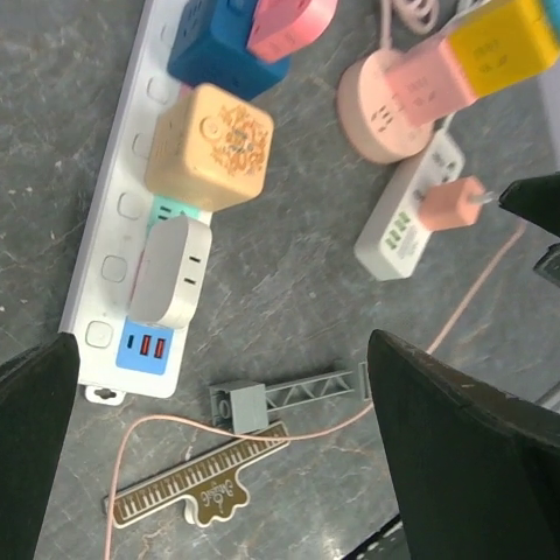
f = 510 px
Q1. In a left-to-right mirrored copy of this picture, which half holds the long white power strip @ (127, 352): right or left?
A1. Right.

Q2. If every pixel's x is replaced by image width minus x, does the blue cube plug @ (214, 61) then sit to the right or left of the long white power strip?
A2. Left.

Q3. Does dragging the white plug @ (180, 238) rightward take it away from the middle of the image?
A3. No.

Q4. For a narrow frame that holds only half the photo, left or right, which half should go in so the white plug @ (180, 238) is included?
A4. Left.

